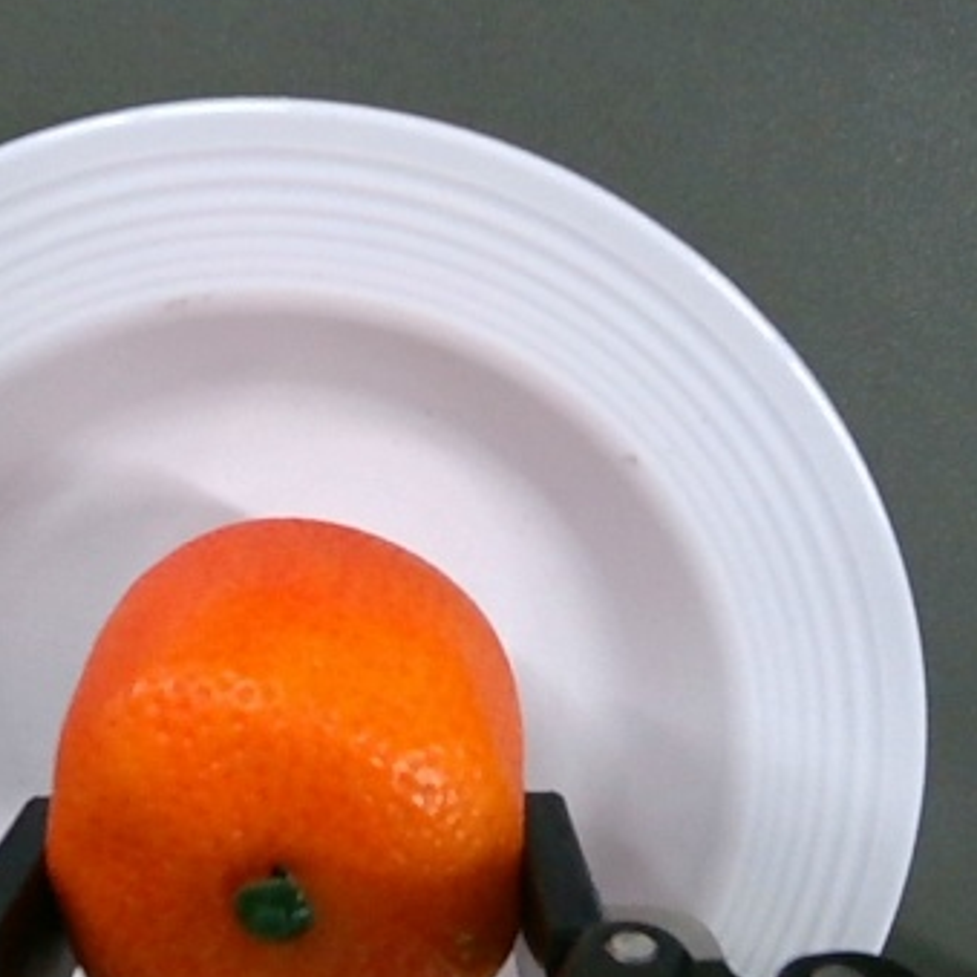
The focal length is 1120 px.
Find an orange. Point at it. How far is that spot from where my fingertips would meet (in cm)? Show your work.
Where the fingertips would meet: at (298, 895), depth ≈ 16.4 cm
Orange: at (289, 779), depth ≈ 12.0 cm
Forward = object depth − fingertip depth = 12.0 − 16.4 = -4.4 cm
Right of the fingertips ≈ 0.2 cm
Down from the fingertips ≈ -2.9 cm
Total distance = √(forward² + right² + down²) = √((-4.4)² + 0.2² + (-2.9)²) = 5.3 cm
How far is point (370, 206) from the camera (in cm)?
17.9
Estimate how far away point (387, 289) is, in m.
0.183
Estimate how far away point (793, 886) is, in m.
0.191
